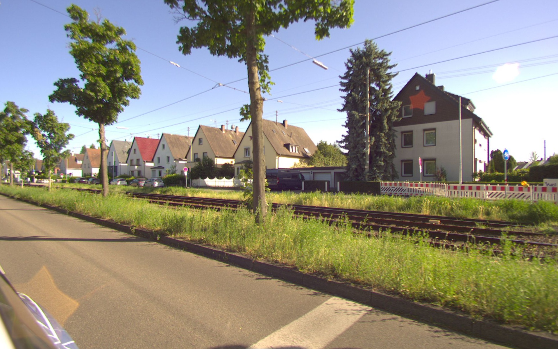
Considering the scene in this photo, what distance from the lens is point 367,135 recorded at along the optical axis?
2545 cm

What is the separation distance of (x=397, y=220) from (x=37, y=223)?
1246 cm

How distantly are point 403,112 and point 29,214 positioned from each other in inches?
1167

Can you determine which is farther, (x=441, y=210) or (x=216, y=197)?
(x=216, y=197)

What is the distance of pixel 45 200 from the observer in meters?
15.1

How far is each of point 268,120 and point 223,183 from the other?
13.1 m

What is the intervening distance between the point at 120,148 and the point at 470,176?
8042 cm

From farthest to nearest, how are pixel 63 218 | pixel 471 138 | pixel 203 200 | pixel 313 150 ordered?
pixel 313 150 > pixel 471 138 > pixel 203 200 > pixel 63 218

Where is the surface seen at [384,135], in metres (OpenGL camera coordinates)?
(9.89, 3.33, -26.05)

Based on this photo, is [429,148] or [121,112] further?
[429,148]

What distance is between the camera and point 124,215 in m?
8.86

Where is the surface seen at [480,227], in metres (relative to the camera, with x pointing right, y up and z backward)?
(6.34, -1.61, -8.94)

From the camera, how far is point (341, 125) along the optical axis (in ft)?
93.6

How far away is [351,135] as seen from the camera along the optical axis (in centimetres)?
2740

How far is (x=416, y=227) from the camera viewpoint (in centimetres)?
901

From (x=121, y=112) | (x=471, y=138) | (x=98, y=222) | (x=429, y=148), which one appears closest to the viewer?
(x=98, y=222)

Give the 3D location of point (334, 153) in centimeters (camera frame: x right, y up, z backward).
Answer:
(919, 293, -4462)

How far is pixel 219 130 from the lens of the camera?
54.8m

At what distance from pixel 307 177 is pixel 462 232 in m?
29.0

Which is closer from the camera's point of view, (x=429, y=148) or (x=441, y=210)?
(x=441, y=210)

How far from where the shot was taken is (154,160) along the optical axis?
207 feet

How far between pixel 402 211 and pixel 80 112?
616 inches

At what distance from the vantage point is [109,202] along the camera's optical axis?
1153cm
